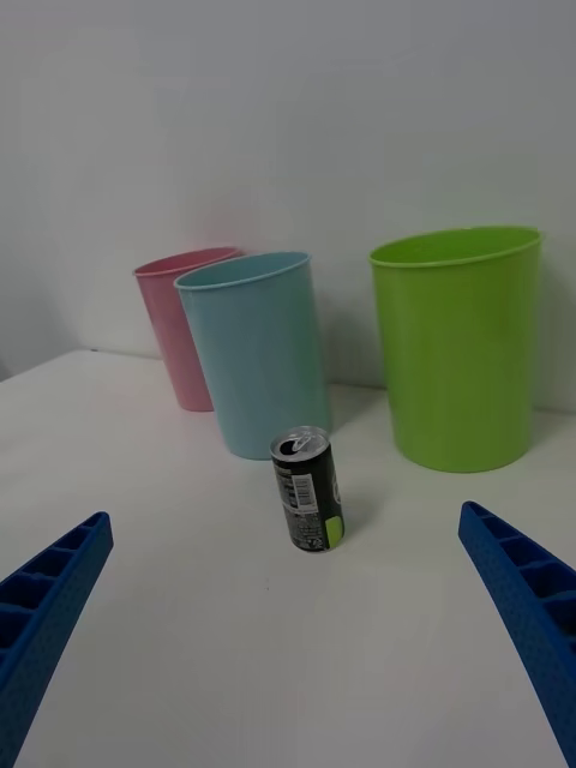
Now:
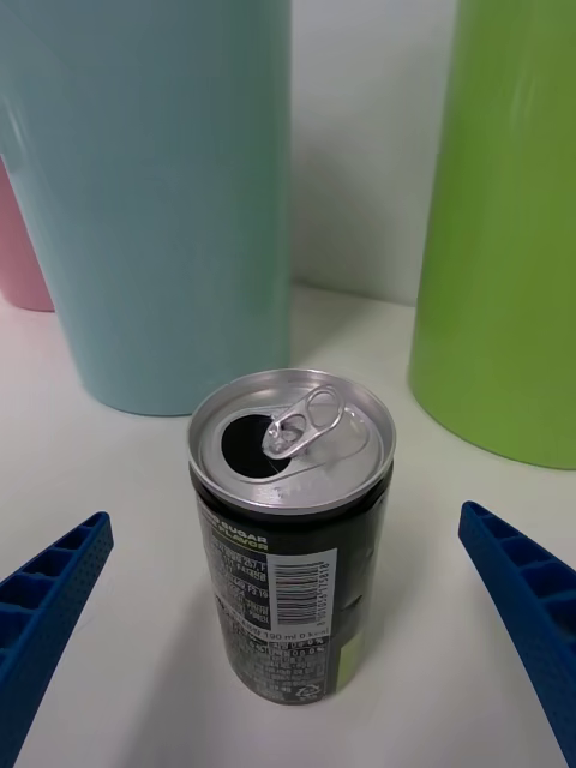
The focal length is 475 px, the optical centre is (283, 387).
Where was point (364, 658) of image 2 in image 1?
[343, 540]
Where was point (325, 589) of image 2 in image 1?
[311, 489]
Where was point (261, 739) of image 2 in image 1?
[301, 561]
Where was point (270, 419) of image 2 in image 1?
[294, 441]
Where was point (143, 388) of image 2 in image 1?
[257, 445]
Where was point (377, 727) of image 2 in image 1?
[343, 558]
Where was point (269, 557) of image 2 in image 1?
[292, 476]
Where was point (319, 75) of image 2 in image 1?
[340, 278]
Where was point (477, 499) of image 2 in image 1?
[409, 487]
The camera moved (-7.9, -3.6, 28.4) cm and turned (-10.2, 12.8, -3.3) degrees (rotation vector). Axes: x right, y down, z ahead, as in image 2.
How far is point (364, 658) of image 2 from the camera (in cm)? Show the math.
Match in image 1: (343, 540)
Lens distortion: small
With the camera's turn undone = (343, 540) rotated by (10.2, -12.8, 3.3) degrees = (230, 450)
Shift in y = 450 - 658 = -208 px
Pixels from centre = 450 - 387 = 63 px
Depth = (focal length · move down - pixels from centre · move ahead) / shift = (475 · (-3.6) - 63 · 28.4) / (-208) = (-1710 - 1789.2) / (-208) = -3499.2 / (-208) = 16.8 cm
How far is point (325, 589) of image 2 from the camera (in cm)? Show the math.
Match in image 1: (311, 489)
Lens distortion: small
With the camera's turn undone = (311, 489) rotated by (10.2, -12.8, 3.3) degrees = (201, 402)
Shift in y = 402 - 589 = -187 px
Pixels from centre = 402 - 387 = 15 px
Depth = (focal length · move down - pixels from centre · move ahead) / shift = (475 · (-3.6) - 15 · 28.4) / (-187) = (-1710 - 426) / (-187) = -2136 / (-187) = 11.4 cm
